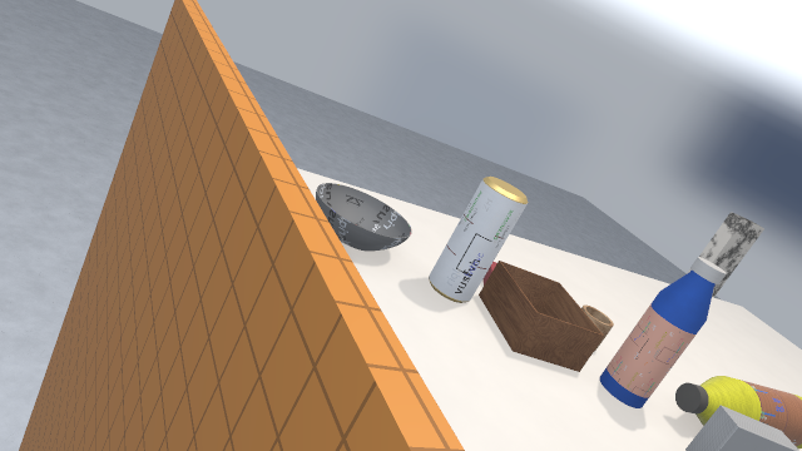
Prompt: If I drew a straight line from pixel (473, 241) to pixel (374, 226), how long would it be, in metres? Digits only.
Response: 0.141

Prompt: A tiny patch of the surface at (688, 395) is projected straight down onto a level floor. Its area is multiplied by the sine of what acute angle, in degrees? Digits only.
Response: 0

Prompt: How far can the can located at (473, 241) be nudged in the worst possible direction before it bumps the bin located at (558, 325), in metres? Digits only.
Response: 0.021

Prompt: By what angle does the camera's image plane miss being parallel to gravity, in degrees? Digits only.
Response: 18

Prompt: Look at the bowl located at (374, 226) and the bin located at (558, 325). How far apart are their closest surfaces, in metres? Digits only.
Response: 0.104

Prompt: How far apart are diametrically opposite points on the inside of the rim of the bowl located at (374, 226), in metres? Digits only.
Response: 0.114

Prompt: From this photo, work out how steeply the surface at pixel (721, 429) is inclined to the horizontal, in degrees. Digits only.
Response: 90

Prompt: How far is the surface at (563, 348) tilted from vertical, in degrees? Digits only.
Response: 0

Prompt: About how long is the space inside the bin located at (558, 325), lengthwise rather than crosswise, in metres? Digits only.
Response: 0.105

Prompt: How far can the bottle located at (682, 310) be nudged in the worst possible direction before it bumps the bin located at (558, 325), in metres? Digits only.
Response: 0.025

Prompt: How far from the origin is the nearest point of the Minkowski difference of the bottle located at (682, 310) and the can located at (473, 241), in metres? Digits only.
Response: 0.161

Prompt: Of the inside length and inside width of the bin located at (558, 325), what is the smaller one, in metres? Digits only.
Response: 0.085

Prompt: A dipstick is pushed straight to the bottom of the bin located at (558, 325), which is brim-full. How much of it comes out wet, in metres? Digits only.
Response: 0.047

